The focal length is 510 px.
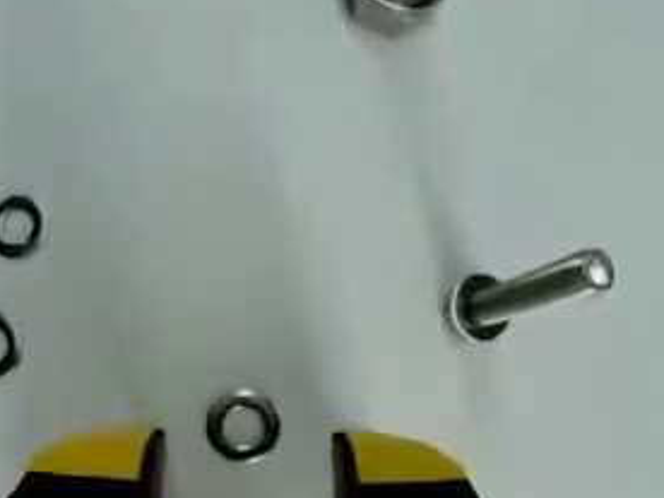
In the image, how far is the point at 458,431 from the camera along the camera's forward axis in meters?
0.14

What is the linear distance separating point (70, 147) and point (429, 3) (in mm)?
123

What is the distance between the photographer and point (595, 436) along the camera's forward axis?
0.477 feet

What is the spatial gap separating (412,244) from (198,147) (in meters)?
0.07

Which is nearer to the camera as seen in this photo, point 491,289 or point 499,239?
point 491,289

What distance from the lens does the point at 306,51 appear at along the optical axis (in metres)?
0.16

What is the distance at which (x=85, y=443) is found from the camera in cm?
8.8

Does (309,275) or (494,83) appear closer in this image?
(309,275)

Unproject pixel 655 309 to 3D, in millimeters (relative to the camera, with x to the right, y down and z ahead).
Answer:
(121, 24, 161)

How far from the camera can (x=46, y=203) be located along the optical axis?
131mm

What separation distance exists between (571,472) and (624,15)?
194 millimetres

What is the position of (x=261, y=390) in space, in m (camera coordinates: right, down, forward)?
(-0.018, 0.038, 0.131)

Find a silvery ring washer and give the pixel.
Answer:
(244, 427)

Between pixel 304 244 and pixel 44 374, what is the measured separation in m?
0.08

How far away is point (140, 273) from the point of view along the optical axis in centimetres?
13.2

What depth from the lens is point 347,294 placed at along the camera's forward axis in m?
0.14

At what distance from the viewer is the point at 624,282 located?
160 millimetres

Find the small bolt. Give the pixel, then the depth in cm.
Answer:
(532, 292), 11.2 cm
